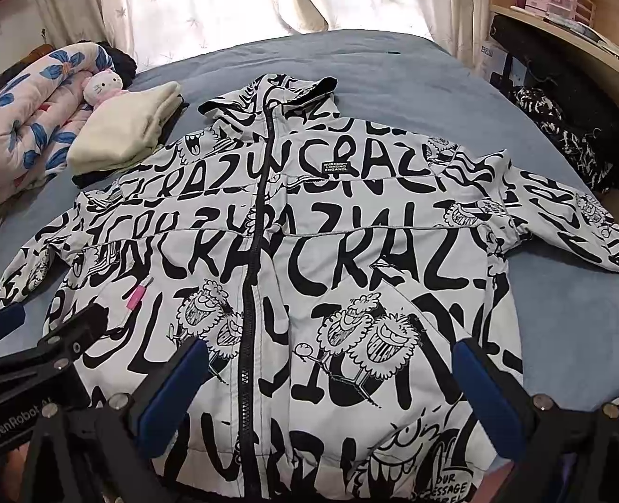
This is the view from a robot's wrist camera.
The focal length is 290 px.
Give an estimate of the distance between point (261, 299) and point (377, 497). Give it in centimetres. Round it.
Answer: About 22 centimetres apart.
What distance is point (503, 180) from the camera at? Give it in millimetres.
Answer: It's 382 millimetres away.
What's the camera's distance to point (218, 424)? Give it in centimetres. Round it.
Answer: 20 centimetres, roughly.
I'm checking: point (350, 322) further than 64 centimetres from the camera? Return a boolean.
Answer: false
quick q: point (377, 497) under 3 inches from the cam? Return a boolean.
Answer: false
